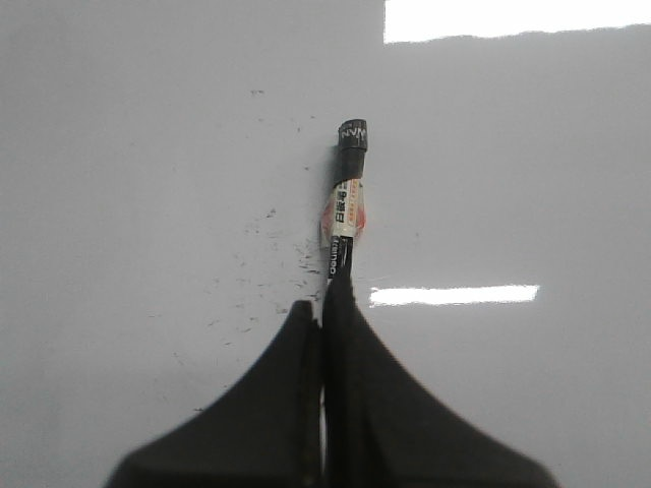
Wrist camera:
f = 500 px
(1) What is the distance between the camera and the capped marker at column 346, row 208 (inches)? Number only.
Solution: 12.6
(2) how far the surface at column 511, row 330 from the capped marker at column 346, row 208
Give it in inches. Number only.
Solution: 5.2
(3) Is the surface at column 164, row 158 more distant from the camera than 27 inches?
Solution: nope
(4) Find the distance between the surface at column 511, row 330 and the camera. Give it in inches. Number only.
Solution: 12.8
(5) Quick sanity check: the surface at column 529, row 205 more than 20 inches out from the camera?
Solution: nope
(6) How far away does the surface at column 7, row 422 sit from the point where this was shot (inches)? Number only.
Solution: 12.6
